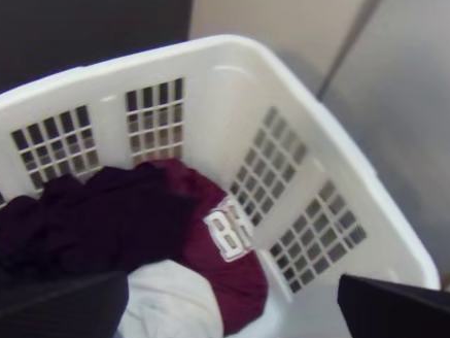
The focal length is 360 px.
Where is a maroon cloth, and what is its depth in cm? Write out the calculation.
Pixel: (237, 278)
Edges: (168, 160), (249, 323)
Size in the image = √((249 − 168)² + (323 − 160)²) = 182 px
Physical size ≈ 26.9 cm
Distance = focal length × physical size / size in the image = 360 × 26.9 / 182 = 53.2 cm
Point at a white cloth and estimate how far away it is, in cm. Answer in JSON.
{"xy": [172, 318], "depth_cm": 44.7}
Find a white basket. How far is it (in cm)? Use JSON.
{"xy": [203, 102], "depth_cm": 48.2}
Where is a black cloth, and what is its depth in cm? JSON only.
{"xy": [103, 226], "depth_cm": 43.2}
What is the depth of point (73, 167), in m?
0.45
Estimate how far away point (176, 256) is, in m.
0.51
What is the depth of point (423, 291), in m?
0.07
